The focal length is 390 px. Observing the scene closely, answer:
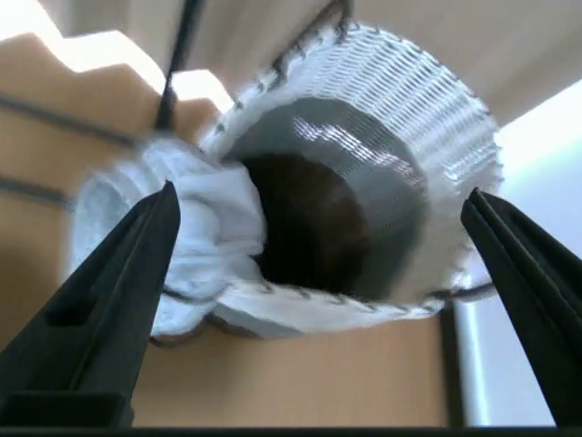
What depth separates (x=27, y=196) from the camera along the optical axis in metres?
0.633

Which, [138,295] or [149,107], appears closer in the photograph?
[138,295]

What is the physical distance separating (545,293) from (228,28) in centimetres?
76.8

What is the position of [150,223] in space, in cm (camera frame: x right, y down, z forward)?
(-4.6, 0.2, 13.0)

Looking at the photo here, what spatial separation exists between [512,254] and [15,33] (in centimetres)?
85.4

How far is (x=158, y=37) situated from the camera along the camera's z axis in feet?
2.432

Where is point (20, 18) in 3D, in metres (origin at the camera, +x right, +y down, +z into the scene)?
(-0.475, -0.350, 0.689)

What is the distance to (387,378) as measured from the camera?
2.784ft

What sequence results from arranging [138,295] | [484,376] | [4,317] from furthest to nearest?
[484,376], [4,317], [138,295]

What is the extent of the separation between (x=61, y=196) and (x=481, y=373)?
0.905m

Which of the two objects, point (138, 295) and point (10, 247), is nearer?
point (138, 295)

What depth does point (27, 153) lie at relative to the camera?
64.3 cm

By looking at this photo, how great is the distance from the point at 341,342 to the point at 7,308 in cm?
59.4

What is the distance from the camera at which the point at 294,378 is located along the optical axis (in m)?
0.760

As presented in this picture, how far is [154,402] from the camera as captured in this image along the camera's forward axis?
64.3cm

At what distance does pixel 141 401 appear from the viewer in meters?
0.641

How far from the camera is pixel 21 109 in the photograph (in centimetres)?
65.2

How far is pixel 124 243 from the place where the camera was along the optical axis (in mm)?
119

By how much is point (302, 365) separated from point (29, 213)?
550mm

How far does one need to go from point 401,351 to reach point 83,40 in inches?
35.79

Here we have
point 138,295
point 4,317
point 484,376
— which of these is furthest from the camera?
point 484,376

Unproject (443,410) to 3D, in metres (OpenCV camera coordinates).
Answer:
(0.345, 0.435, 0.882)
